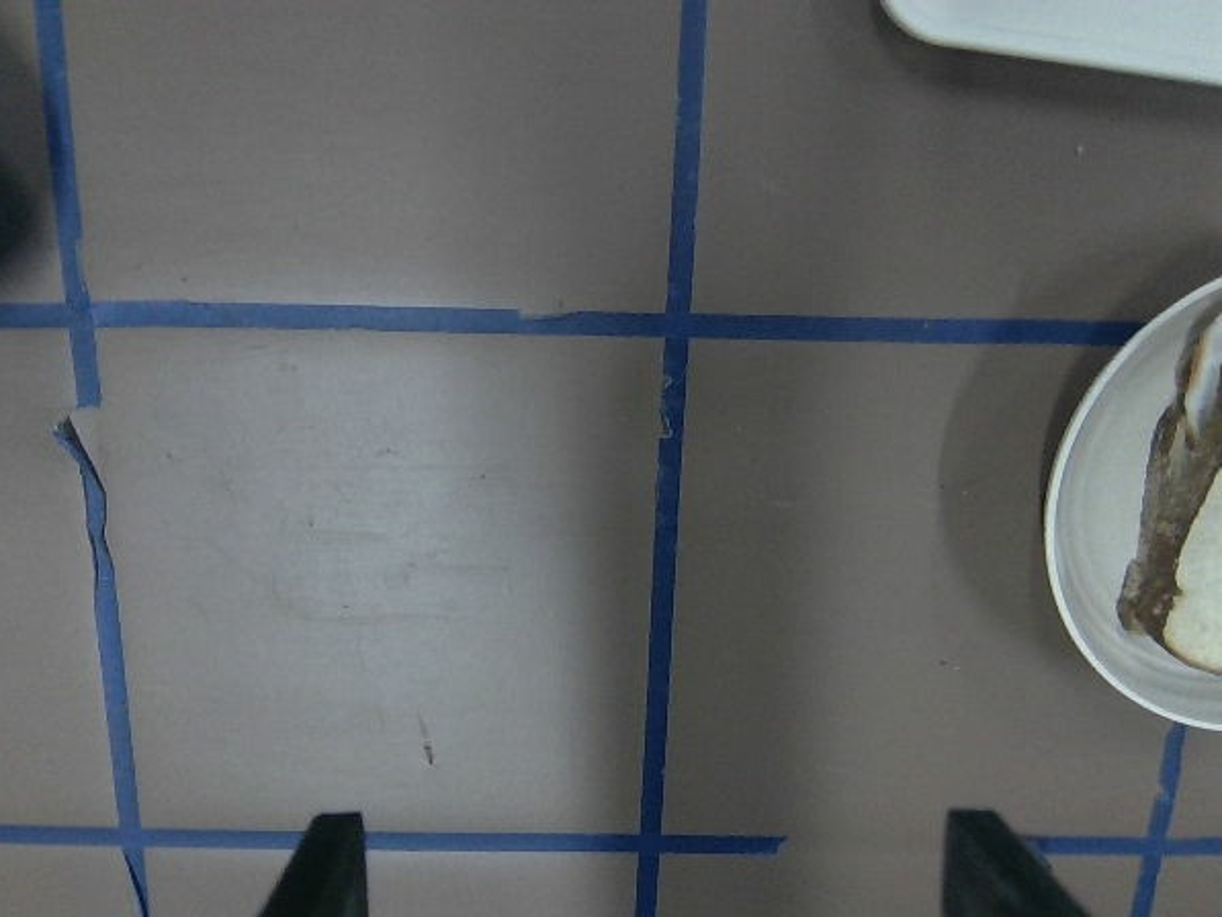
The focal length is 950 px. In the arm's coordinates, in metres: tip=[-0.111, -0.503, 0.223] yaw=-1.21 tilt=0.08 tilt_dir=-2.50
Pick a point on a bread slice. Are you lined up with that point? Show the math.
Bread slice: pixel (1169, 602)
Where the gripper would land: (592, 518)
Gap right in the image ≈ 0.244 m
Gap up in the image ≈ -0.040 m
Image right, in the arm's axes = (cos(yaw), sin(yaw)) = (cos(-1.21), sin(-1.21)) = (0.353, -0.936)
Image up, in the arm's axes = (-sin(yaw), cos(yaw)) = (0.936, 0.353)
Move = gap right · image right + gap up · image up = 0.244 · (0.353, -0.936) + (-0.040) · (0.936, 0.353) = (0.049, -0.243) m
Target = tip + move = (-0.111, -0.503) + (0.049, -0.243) = (-0.062, -0.746) m
Distance to move = √(0.049² + (-0.243)²) = 0.248 m
Lined up (within 0.02 m)? 0.248 ≥ 0.02, so no
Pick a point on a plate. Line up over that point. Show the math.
Plate: pixel (1096, 482)
Where the gripper would land: (592, 518)
Gap right in the image ≈ 0.212 m
Gap up in the image ≈ 0.011 m
Image right, in the arm's axes = (cos(yaw), sin(yaw)) = (cos(-1.21), sin(-1.21)) = (0.353, -0.936)
Image up, in the arm's axes = (-sin(yaw), cos(yaw)) = (0.936, 0.353)
Move = gap right · image right + gap up · image up = 0.212 · (0.353, -0.936) + 0.011 · (0.936, 0.353) = (0.085, -0.195) m
Target = tip + move = (-0.111, -0.503) + (0.085, -0.195) = (-0.026, -0.698) m
Distance to move = √(0.085² + (-0.195)²) = 0.213 m
Lined up to begin with (within 0.02 m)? 0.213 ≥ 0.02, so no
